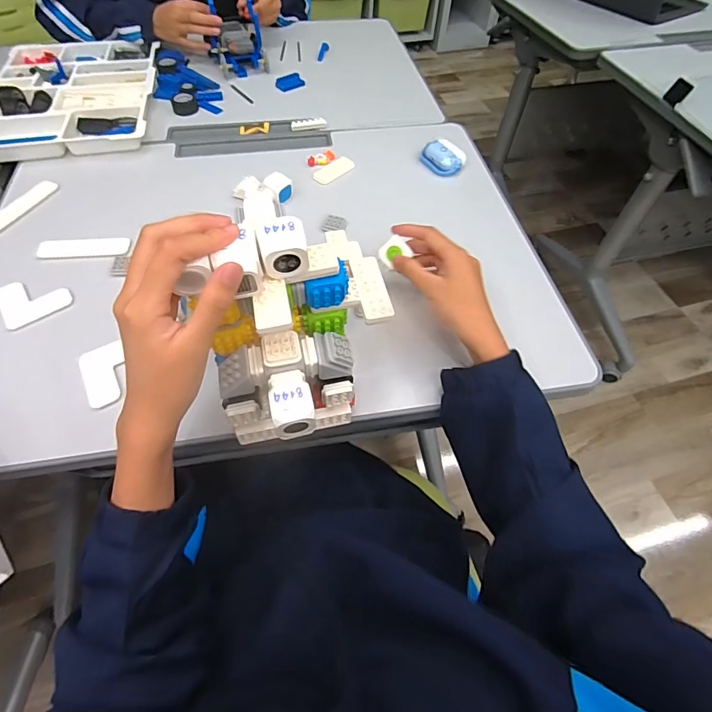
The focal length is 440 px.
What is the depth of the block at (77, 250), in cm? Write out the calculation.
Edge pixels: (36, 251), (130, 246)
Real span ≈ 11.8 cm
Span in the image = sqrt((130 - 36)^2 + (251 - 246)^2) = 94 px
Depth = focal length * real span / span in the image = 440 * 11.8 / 94 = 55.2 cm
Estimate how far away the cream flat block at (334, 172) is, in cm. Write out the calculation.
Edge pixels: (314, 180), (352, 161)
Real span ≈ 6.3 cm
Span in the image = sqrt((352 - 314)^2 + (180 - 161)^2) = 42 px
Depth = focal length * real span / span in the image = 440 * 6.3 / 42 = 66.0 cm
